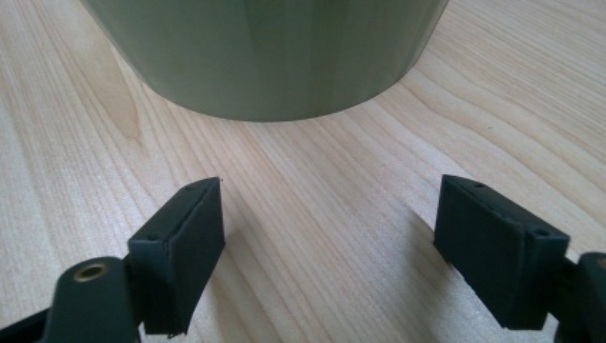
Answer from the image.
How far from point (247, 265) is the bin wall @ (272, 57)? Measure in cm.
Answer:
6.6 cm.
what is distance of point (30, 266) to the camera
Measure in cm.
Answer:
9.9 cm.
Would you say point (77, 235) is behind point (486, 216), depth-wise, from the camera's view? Write 1 for yes and 0 for no.
Answer:
1
distance camera the bin wall @ (272, 57)
Measure in cm.
Answer:
9.8 cm.
Tell me how far it is between point (89, 75) and point (30, 266). Measure in cm.
Answer:
8.8 cm.
Please compare point (89, 75) and point (247, 265) and say which is nearer to the camera.
Answer:
Point (247, 265).
camera to point (506, 219) distance pls
Measure in cm.
Answer:
6.5 cm.
From where this photo was taken, how far away is point (265, 80)? Measure in cm.
Answer:
10.7 cm.
